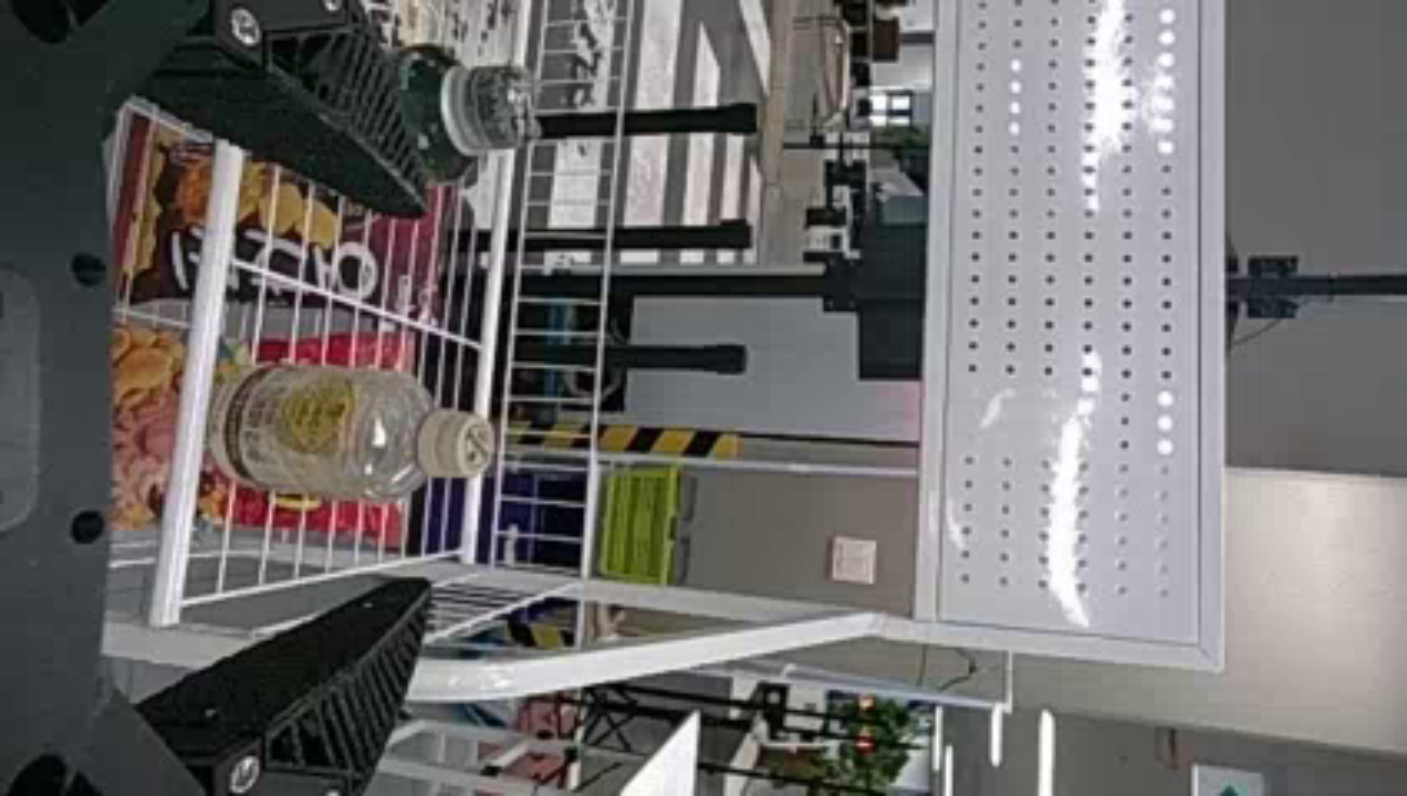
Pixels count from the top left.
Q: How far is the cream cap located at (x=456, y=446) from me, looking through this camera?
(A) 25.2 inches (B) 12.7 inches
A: B
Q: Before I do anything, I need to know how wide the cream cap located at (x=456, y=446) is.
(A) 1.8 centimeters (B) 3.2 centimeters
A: B
